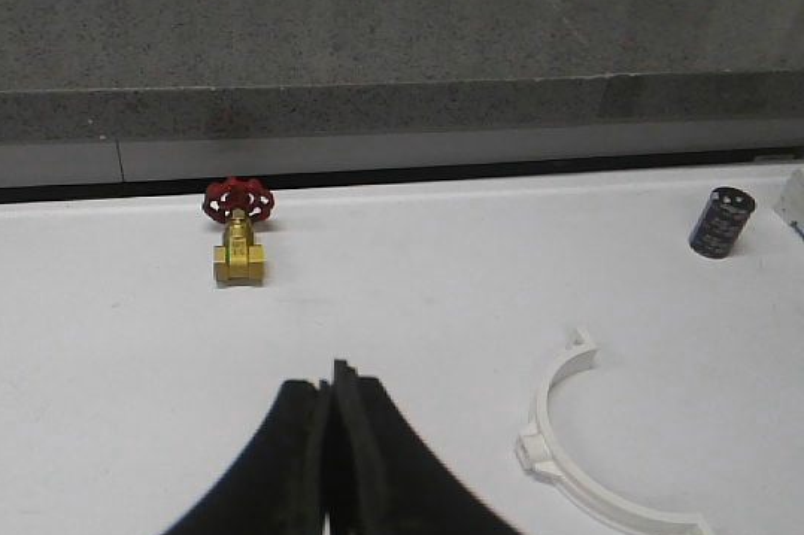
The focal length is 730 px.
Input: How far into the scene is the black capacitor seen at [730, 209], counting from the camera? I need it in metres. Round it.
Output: 0.51 metres
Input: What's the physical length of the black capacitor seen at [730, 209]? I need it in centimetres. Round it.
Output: 5 centimetres
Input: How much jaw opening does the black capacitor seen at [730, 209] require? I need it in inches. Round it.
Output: 1 inch
